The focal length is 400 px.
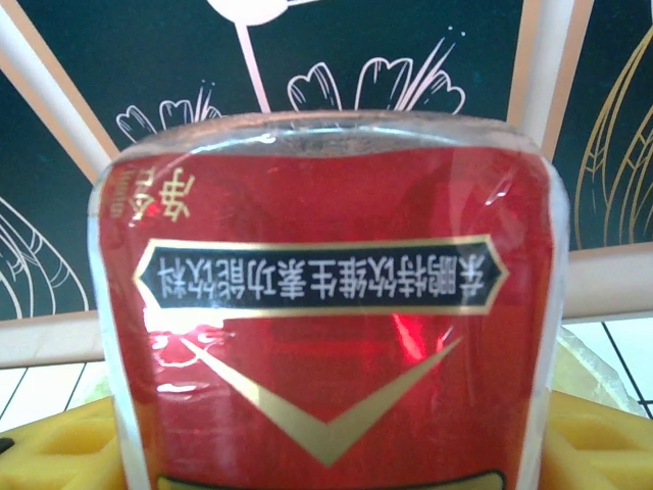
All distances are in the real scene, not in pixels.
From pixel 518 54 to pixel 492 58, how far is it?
18 mm

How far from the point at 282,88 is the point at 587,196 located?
0.289 metres

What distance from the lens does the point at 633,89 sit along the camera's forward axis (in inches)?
11.40

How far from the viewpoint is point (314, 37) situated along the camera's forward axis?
263 mm

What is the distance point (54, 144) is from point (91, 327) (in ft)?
0.963

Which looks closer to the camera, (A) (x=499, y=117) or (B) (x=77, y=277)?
(A) (x=499, y=117)

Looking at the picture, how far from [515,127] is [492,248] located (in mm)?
299

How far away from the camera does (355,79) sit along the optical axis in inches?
11.20

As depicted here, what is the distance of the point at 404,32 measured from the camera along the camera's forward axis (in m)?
0.261

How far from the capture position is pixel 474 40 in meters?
0.265

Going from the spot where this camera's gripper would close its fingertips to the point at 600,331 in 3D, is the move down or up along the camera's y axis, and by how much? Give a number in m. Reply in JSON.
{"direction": "down", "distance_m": 0.063}

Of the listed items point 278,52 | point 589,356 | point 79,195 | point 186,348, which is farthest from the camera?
point 79,195

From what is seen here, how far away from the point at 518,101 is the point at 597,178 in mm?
119

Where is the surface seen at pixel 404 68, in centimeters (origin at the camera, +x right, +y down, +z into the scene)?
(5.5, -12.5, 27.9)

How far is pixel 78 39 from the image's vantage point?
0.263m

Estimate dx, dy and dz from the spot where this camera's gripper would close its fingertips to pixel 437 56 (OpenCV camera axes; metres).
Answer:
(0.073, -0.165, 0.179)

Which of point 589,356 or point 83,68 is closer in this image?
point 589,356

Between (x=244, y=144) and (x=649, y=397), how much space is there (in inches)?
20.83

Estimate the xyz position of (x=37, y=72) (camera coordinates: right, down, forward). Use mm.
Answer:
(-203, -124, 280)

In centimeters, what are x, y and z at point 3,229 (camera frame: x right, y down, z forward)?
(-31.9, -2.0, 39.4)

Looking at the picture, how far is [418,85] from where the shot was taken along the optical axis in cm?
28.8

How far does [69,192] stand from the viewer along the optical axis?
1.182 feet

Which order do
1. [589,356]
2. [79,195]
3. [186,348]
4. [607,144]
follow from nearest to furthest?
[186,348], [589,356], [607,144], [79,195]

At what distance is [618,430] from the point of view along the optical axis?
0.210 feet

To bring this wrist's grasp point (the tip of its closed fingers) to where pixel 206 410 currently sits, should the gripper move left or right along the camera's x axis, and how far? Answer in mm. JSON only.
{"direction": "left", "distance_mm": 19}

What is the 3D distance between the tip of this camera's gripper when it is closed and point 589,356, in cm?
13.2

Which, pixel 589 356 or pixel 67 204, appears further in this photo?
pixel 67 204
